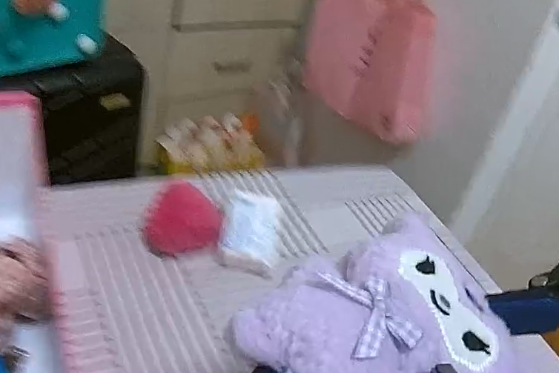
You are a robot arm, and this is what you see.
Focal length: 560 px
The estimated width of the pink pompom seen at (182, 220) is 5.8 cm.
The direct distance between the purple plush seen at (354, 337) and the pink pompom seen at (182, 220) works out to 28.0 cm.
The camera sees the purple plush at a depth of 15.4 cm.
